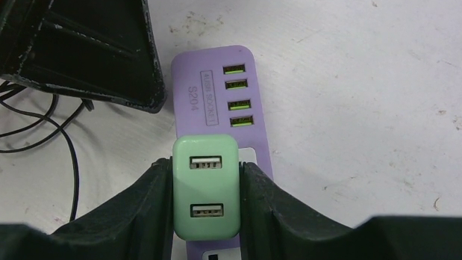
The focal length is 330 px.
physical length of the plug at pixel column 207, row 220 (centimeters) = 3.9
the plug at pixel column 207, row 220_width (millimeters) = 24
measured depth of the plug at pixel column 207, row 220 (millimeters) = 119
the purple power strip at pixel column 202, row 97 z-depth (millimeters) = 181
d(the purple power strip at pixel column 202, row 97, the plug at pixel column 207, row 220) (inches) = 3.1
